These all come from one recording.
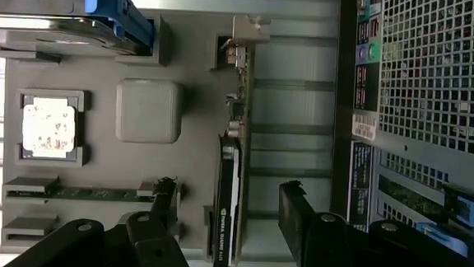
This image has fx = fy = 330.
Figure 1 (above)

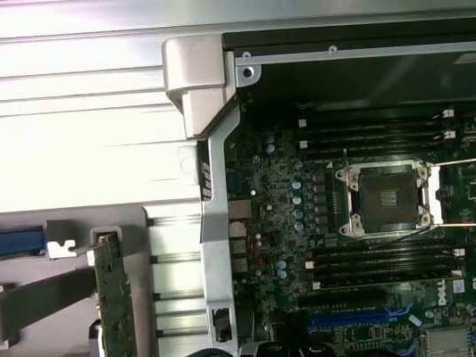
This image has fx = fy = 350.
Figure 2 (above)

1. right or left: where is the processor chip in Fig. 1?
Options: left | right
left
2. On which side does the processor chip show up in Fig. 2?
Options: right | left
right
